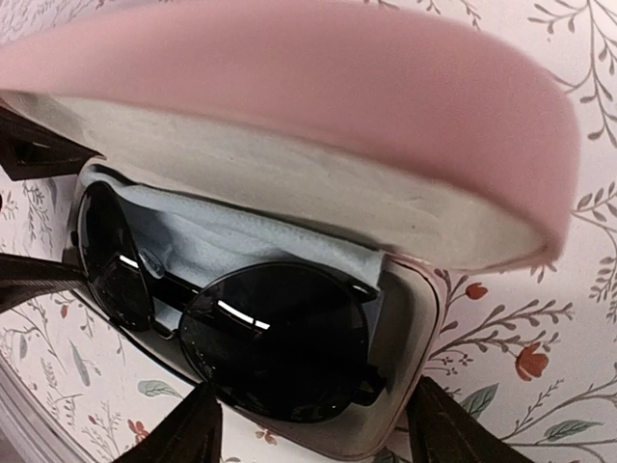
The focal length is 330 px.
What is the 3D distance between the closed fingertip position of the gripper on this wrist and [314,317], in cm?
2.9

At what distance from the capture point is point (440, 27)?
0.315ft

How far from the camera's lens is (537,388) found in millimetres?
82

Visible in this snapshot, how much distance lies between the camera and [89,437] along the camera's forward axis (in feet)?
0.50

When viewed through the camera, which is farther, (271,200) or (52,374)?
(52,374)

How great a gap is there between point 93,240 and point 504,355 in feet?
0.52

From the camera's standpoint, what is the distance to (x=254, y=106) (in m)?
0.11

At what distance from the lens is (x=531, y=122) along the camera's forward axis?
3.39 inches

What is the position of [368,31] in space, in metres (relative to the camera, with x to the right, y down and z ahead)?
(0.021, -0.072, 0.104)

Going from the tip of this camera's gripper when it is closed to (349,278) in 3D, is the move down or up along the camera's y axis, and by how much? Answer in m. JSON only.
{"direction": "up", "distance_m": 0.039}

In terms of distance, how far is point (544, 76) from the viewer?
84 mm

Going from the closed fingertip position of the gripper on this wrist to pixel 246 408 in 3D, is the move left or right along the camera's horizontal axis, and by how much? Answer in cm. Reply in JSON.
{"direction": "left", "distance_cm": 2.2}

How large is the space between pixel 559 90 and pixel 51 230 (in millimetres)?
265

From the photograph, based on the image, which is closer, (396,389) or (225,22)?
(396,389)

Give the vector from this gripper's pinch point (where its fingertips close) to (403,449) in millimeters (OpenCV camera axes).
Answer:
(32, 26, 2)

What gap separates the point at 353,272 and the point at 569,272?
7.1 cm

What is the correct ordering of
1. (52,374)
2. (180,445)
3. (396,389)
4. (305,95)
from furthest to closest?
(52,374) > (305,95) > (396,389) > (180,445)

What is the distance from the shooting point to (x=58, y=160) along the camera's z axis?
0.424 feet

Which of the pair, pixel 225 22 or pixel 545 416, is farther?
pixel 225 22

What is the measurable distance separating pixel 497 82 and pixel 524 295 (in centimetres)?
6.9

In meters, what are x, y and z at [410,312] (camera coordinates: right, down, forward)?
(0.028, 0.023, 0.088)

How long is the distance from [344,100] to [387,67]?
0.063ft

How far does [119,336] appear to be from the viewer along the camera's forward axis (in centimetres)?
13.8

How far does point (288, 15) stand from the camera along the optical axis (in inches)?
4.50

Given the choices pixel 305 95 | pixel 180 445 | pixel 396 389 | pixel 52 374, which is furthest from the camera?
pixel 52 374

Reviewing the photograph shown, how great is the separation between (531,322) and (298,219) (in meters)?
0.08

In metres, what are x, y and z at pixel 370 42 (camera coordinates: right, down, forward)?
(0.022, -0.066, 0.103)
